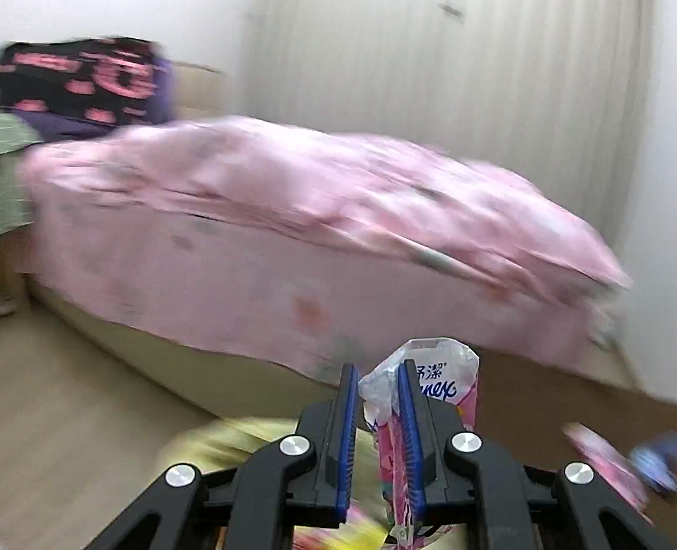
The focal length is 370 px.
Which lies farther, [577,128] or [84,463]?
[577,128]

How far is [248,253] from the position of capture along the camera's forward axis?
0.655 m

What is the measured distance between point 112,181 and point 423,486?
3.135ft

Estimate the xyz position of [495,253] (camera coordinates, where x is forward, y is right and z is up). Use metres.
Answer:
(0.509, 0.232, 0.033)

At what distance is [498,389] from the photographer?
1.263 feet

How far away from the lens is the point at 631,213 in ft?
5.452

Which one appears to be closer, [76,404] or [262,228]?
[262,228]

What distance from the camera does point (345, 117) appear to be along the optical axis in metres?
2.305

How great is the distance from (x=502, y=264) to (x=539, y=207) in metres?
0.113

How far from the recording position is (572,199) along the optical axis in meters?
1.895

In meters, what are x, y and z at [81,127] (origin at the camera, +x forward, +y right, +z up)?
(1.258, -1.172, 0.662)

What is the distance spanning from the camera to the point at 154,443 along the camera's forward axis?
0.776m

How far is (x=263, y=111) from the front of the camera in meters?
2.496

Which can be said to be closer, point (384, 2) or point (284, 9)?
point (384, 2)

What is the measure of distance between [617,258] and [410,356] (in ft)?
7.643

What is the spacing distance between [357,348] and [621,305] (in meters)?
1.780

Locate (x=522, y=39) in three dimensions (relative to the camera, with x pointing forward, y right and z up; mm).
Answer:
(1699, 1075, 1460)

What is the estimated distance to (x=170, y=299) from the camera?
0.776 meters

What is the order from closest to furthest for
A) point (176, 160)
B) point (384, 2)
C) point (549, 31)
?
point (176, 160) → point (549, 31) → point (384, 2)

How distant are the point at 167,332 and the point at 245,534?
0.867 metres

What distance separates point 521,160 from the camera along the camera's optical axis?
1965 mm

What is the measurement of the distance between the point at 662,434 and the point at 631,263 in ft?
5.699

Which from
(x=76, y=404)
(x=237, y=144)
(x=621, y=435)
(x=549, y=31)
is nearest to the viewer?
(x=621, y=435)
